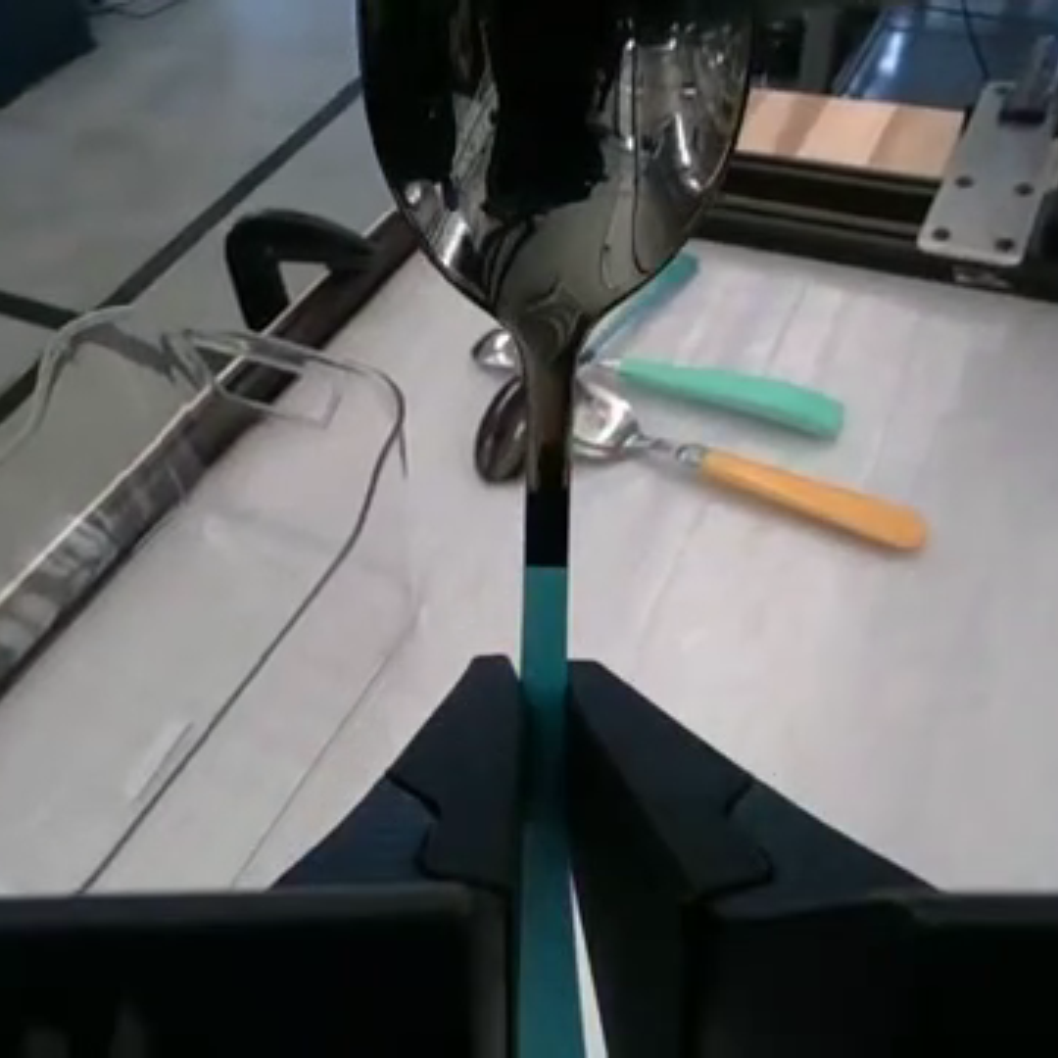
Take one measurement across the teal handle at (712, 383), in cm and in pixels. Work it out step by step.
True size: about 11.4 cm
Edges: (620, 358), (841, 420)
Apparent size = sqrt((841 - 620)^2 + (420 - 358)^2) = 230 px
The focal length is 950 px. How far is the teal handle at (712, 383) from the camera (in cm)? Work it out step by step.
Depth = focal length * true size / apparent size = 950 * 11.4 / 230 = 47.1 cm
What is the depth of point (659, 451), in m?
0.460
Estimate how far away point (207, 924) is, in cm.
3.5
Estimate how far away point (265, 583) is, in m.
0.443
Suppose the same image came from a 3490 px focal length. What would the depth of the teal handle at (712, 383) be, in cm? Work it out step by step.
Depth = focal length * true size / apparent size = 3490 * 11.4 / 230 = 173.0 cm
